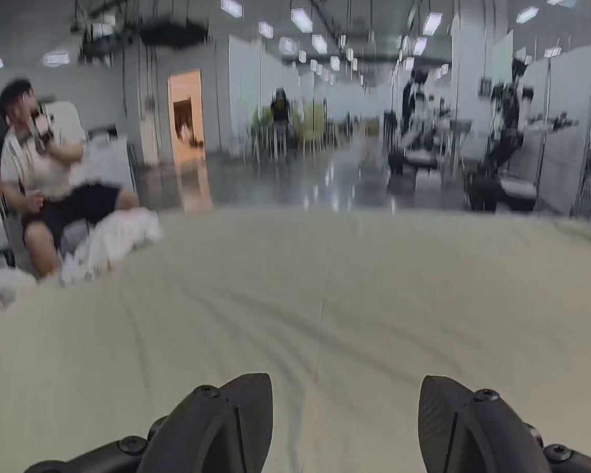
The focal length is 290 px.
the surface at 399,426 depth value (metres):
0.283
the surface at 543,361 camera range (metres):
0.311
distance from camera to the surface at 496,366 (metres):
0.330
est. distance the surface at 399,426 to the surface at 496,366 (metres):
0.184
the surface at 165,85 compared to the surface at 305,229, nearer:
surface at 305,229
distant one of the surface at 285,10, the surface at 527,233:
surface at 285,10
distance the surface at 527,233 to the surface at 165,85 (metres):
7.741
